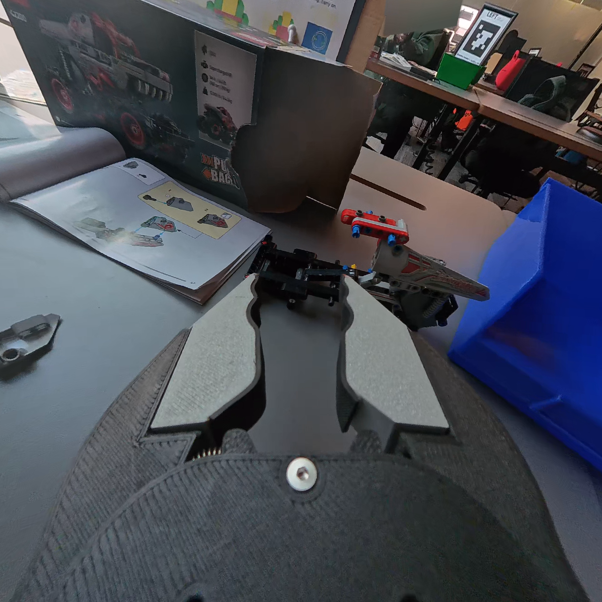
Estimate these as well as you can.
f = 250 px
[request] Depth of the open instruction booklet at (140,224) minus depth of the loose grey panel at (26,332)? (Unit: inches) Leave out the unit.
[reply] 3.3
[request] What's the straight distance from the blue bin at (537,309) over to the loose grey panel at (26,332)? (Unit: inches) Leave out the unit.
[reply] 19.2
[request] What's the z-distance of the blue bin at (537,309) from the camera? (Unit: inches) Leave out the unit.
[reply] 12.2
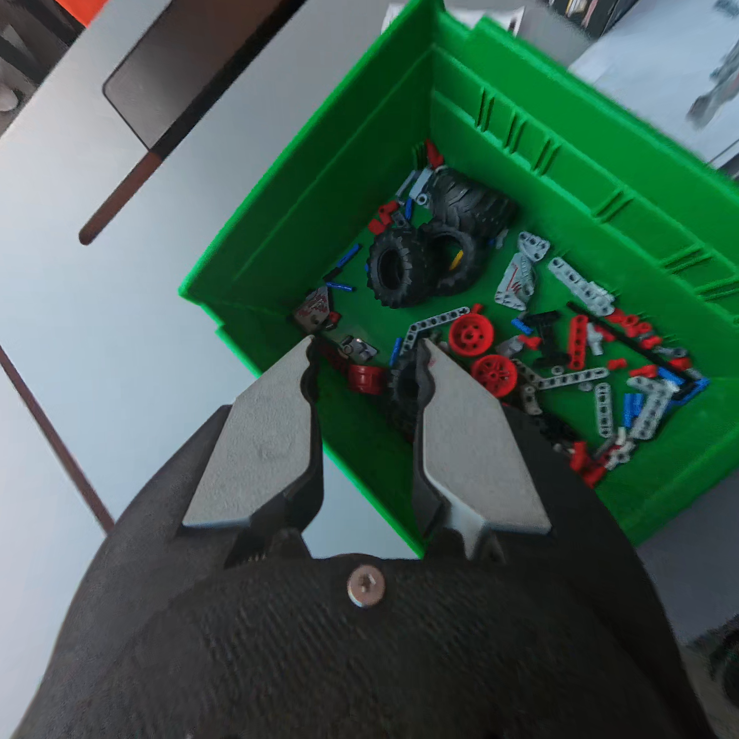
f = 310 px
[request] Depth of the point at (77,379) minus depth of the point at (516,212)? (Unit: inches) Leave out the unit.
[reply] 3.8
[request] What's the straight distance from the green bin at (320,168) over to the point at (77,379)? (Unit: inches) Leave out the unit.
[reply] 13.1
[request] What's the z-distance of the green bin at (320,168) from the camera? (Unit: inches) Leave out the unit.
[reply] 7.7
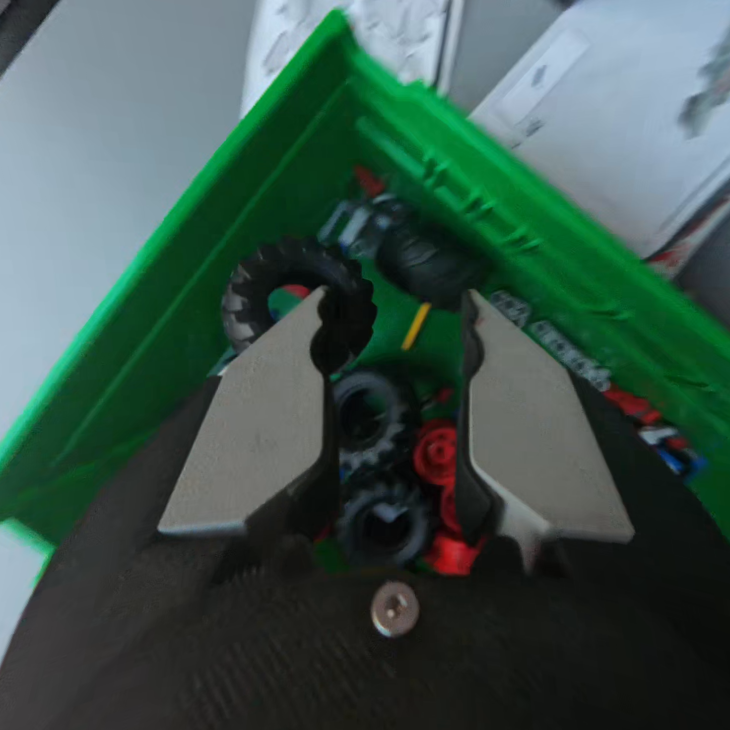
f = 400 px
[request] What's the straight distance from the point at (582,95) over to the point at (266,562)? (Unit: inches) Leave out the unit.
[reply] 10.2
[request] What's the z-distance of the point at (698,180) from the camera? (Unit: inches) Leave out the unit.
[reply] 7.7
